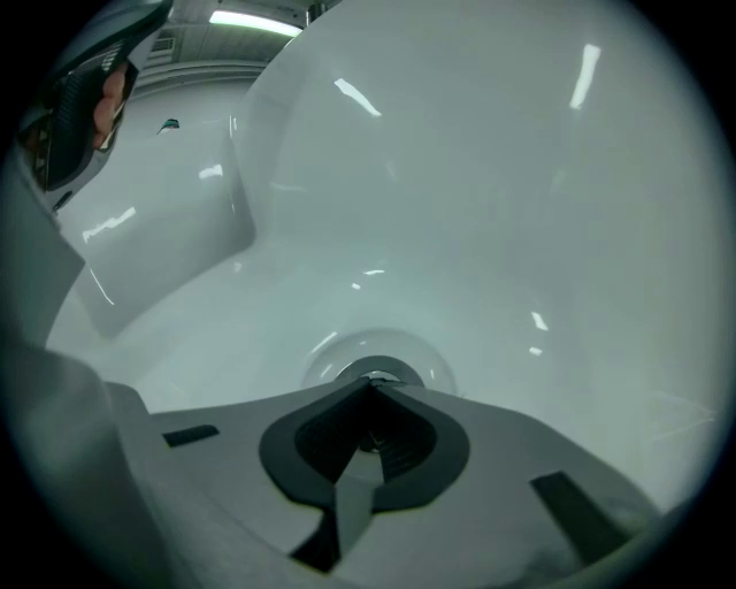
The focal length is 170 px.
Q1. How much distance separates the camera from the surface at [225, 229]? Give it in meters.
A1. ~0.42 m.

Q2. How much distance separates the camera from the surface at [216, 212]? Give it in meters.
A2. ~0.40 m.

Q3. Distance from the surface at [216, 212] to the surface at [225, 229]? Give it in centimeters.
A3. ~7 cm.

